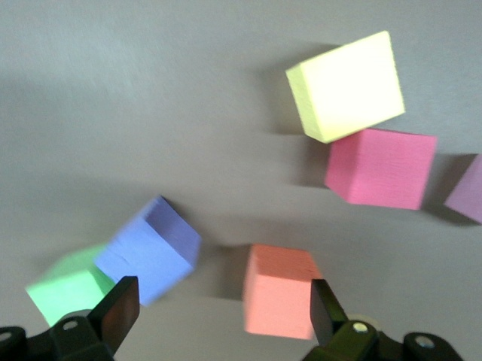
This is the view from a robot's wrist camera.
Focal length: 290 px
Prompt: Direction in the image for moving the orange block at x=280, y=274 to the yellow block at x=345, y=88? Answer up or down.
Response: up

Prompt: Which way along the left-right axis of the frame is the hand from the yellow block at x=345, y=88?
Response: left

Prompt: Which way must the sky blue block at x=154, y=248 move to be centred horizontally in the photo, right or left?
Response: right

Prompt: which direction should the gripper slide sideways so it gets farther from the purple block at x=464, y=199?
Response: left

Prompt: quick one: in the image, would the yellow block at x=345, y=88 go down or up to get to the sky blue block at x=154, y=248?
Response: down

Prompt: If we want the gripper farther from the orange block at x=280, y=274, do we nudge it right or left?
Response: left

